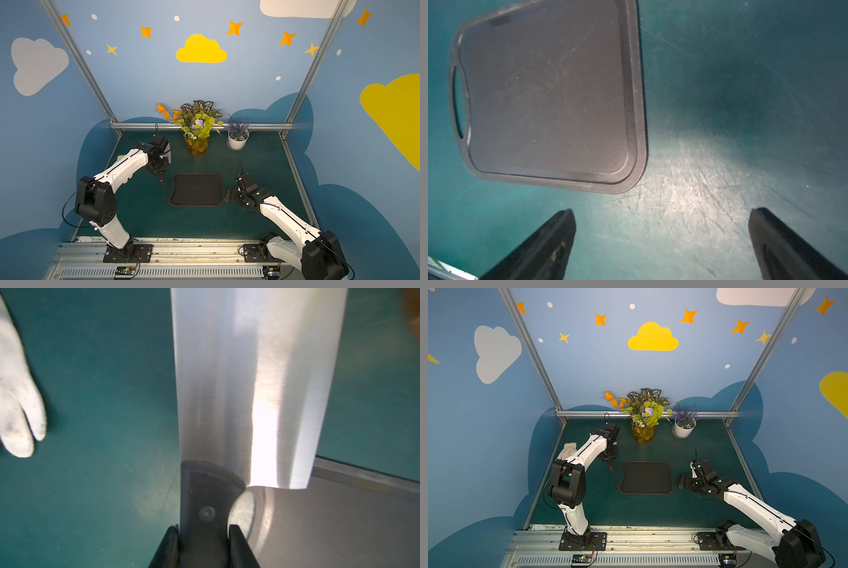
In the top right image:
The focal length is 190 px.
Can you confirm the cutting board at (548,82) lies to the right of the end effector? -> no
